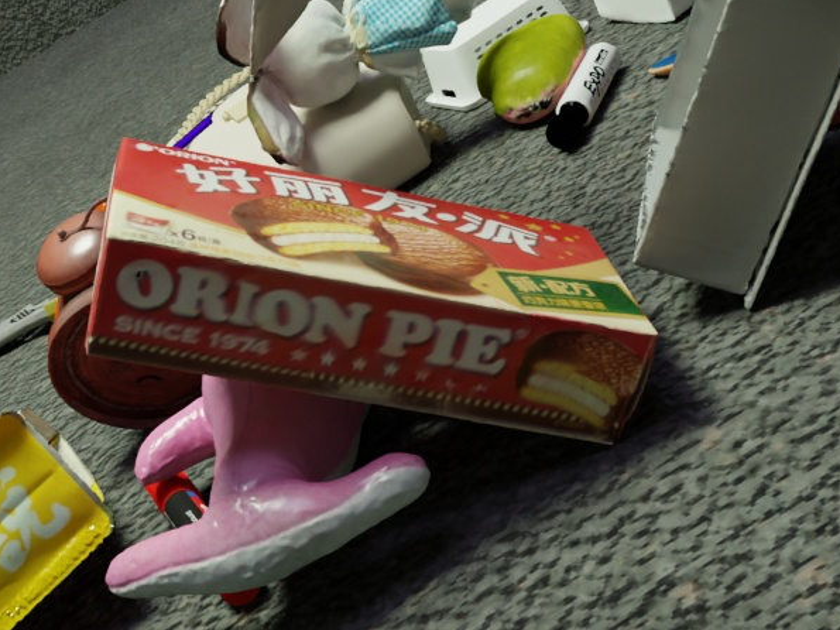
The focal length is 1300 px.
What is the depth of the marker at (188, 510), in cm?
65.9
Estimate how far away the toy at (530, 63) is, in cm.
95.4
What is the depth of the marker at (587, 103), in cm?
89.1
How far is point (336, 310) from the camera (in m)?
0.553
